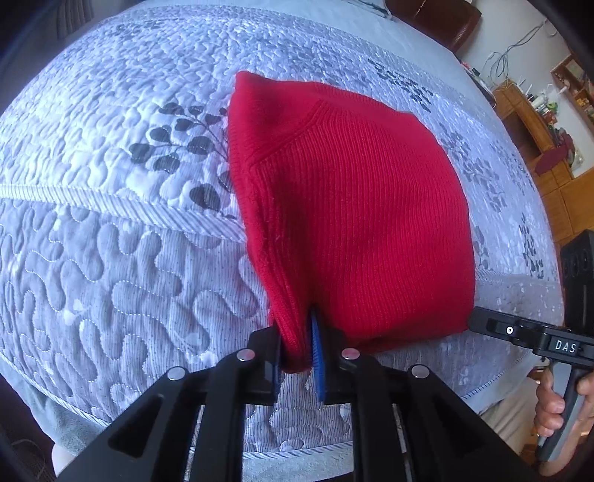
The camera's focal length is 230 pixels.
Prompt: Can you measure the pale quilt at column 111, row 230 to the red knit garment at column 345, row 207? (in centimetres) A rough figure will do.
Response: Around 16 centimetres.

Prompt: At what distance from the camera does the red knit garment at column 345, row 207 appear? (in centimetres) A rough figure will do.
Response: Around 13 centimetres.

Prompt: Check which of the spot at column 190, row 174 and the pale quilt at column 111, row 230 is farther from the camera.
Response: The spot at column 190, row 174.

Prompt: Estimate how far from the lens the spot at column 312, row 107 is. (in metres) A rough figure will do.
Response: Around 0.15 metres.

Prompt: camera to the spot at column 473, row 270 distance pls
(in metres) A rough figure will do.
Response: Around 0.16 metres.

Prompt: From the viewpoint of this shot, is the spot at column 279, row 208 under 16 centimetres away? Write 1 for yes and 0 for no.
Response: 1

